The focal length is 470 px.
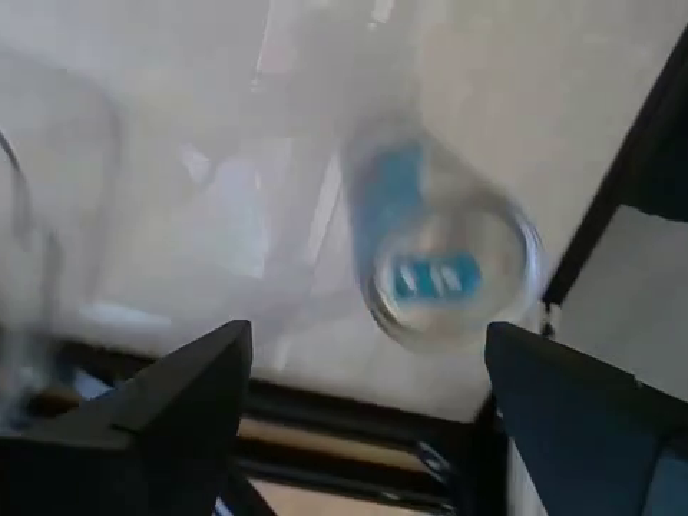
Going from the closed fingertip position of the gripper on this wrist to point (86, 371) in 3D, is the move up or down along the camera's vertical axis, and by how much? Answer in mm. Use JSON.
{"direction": "down", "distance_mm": 49}

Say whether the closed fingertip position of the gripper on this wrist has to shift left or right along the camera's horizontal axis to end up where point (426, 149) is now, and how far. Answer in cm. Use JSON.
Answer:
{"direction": "right", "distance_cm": 3.7}

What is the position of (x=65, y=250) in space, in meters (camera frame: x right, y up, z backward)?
(-0.163, 0.005, -0.267)

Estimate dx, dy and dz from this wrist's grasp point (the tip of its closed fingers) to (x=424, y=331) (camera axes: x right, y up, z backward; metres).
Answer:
(0.016, -0.002, -0.028)

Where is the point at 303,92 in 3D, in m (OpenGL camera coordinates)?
(-0.021, 0.084, -0.236)

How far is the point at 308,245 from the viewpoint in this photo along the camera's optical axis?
274 mm

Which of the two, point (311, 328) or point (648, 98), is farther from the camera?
point (311, 328)

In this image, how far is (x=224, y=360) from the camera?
85 mm

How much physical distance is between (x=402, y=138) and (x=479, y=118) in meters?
0.04

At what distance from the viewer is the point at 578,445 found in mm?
75

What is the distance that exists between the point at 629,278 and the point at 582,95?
12.2 cm

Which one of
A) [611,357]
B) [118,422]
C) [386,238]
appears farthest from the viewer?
[611,357]

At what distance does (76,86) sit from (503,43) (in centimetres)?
21.4

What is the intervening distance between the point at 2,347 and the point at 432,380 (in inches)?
11.22

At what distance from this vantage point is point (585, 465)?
7.3cm

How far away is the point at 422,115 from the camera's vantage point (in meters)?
0.24

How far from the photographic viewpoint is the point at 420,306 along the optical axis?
134 mm

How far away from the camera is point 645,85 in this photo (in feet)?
0.79

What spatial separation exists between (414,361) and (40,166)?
25.2 cm

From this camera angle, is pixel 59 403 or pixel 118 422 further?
pixel 59 403

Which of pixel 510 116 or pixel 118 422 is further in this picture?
pixel 510 116

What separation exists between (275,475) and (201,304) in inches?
5.23

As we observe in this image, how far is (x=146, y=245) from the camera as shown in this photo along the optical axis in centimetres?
26.9

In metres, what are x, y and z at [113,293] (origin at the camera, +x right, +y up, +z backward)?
(-0.141, -0.022, -0.281)

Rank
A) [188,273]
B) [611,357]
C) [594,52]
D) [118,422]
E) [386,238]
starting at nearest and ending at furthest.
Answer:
1. [118,422]
2. [386,238]
3. [594,52]
4. [188,273]
5. [611,357]

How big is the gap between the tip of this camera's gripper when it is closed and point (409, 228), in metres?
0.04

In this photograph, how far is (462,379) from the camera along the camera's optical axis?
1.054 ft
